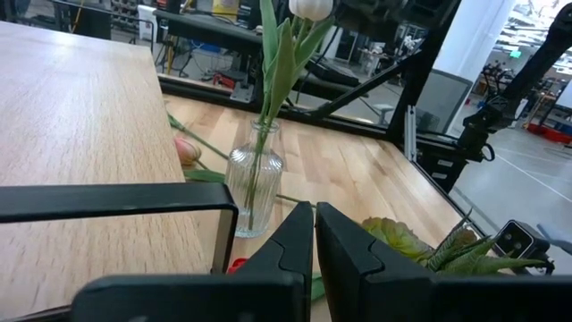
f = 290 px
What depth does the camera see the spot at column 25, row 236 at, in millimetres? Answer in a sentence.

From the lens, the spot at column 25, row 236 is about 88 millimetres away.

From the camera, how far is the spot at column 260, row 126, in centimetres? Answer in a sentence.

The range from the camera to the spot at column 260, row 126 is 31.5 centimetres.

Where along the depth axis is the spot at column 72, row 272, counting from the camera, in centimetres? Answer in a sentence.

Looking through the camera, the spot at column 72, row 272 is about 8.3 centimetres away.

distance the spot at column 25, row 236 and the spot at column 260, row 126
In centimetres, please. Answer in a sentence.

The estimated distance from the spot at column 260, row 126 to the spot at column 25, row 236 is 24.1 centimetres.

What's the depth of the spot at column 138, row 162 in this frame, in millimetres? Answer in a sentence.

From the viewpoint of this photo, the spot at column 138, row 162 is 135 millimetres away.

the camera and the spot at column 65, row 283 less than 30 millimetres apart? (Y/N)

N

